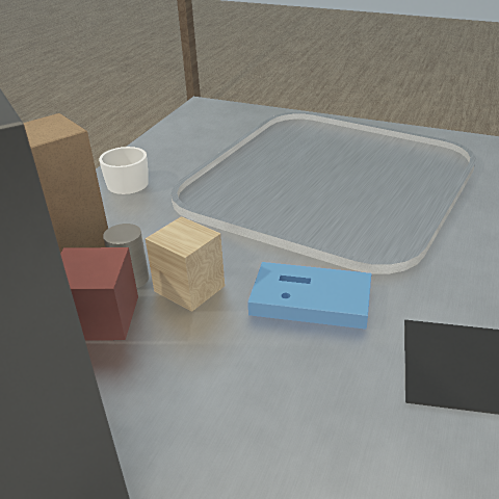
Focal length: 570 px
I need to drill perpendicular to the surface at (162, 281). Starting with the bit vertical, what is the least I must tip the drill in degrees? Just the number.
90
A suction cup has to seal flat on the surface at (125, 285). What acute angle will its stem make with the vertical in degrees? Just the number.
90
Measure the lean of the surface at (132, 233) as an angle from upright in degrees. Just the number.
89
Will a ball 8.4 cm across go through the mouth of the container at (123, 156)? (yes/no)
No.
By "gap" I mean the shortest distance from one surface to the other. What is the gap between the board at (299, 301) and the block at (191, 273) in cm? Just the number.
3.1
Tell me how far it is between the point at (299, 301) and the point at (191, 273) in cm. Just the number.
9.5
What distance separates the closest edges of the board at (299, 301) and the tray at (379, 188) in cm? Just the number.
1.9
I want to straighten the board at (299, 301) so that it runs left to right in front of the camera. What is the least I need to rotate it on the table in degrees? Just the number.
13
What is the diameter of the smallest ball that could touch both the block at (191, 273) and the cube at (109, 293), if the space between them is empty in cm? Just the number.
1.5
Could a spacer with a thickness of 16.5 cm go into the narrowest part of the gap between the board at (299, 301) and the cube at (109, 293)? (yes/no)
No.
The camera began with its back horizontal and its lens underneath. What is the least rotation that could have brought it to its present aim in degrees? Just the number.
55
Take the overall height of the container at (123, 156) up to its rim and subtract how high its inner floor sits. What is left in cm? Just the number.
3.1
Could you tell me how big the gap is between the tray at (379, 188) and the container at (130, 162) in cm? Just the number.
4.0
